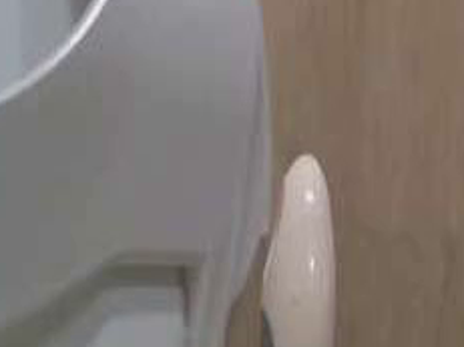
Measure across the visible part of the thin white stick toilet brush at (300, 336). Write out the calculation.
Physical size ≈ 1.9 cm
Edge pixels: (266, 336), (334, 336)
Apparent size = 334 - 266 = 68 px
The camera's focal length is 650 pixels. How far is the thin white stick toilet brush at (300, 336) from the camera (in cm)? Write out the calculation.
Distance = focal length × physical size / apparent size = 650 × 1.9 / 68 = 18.2 cm
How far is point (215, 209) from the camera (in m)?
0.347
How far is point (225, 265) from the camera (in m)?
0.362
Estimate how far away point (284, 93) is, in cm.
73.0
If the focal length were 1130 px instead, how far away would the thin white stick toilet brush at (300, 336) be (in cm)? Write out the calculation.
Distance = focal length × physical size / apparent size = 1130 × 1.9 / 68 = 31.6 cm
